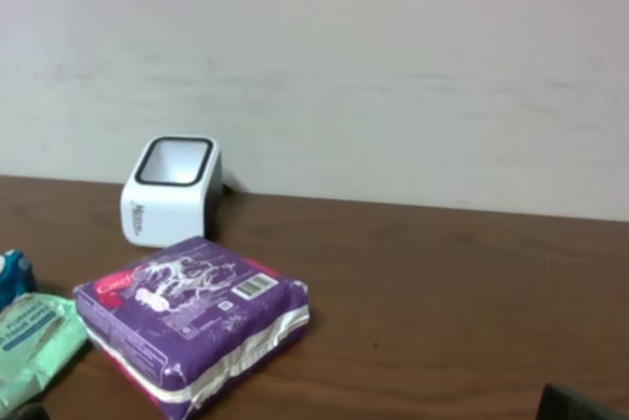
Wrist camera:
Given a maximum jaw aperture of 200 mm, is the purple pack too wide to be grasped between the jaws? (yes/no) no
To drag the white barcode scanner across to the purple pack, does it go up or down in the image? down
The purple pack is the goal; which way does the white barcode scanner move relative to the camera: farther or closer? closer
